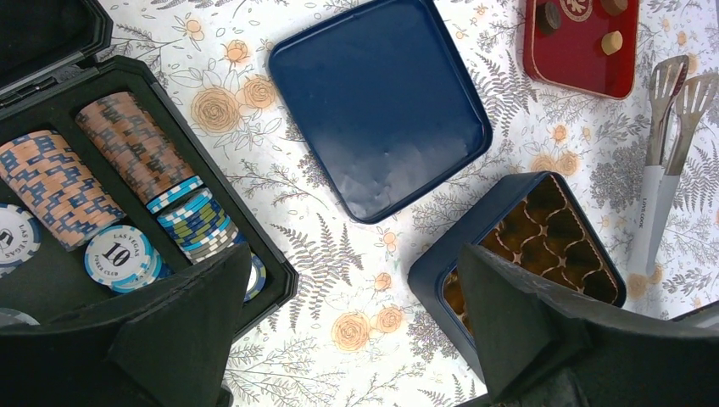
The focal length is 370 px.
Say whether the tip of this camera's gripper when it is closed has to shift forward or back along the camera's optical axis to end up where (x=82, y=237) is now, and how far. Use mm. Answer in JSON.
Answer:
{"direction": "forward", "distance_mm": 71}

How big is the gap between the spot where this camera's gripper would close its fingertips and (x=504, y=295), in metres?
0.063

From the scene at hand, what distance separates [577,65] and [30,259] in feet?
1.855

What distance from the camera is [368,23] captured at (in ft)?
1.169

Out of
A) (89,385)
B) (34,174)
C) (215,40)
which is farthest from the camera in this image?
(215,40)

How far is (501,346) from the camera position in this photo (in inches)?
4.14

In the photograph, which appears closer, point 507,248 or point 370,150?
point 370,150

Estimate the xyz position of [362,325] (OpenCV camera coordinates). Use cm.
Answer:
(0.1, 11.5, 35.7)

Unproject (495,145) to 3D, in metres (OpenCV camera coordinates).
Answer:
(0.151, -0.070, 0.409)

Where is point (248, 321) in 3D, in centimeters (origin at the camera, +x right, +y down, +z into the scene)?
(-8.5, 8.5, 27.1)

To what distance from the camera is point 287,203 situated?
0.332 metres

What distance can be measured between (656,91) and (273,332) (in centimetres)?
57.1

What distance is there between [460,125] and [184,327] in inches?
14.01

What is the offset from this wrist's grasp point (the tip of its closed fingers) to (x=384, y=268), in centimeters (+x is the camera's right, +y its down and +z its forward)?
(2.5, 4.2, 21.5)

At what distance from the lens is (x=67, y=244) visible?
222mm

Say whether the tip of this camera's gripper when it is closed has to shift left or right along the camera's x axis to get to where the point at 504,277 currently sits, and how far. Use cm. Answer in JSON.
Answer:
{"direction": "right", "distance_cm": 4.3}

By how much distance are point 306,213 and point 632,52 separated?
0.457m

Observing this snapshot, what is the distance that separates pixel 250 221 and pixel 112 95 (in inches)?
4.70

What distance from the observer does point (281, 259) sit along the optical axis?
279 mm

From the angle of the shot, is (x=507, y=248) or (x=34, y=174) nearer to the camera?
(x=34, y=174)

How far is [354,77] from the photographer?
0.353m

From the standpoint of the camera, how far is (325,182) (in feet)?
1.126

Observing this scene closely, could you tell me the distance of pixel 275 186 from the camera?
1.076 feet

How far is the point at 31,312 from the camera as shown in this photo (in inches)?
8.95

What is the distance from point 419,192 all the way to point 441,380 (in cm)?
20.2

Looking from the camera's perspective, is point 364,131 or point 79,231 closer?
point 79,231

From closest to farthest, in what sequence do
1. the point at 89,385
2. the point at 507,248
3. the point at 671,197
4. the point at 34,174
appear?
the point at 89,385 → the point at 34,174 → the point at 507,248 → the point at 671,197
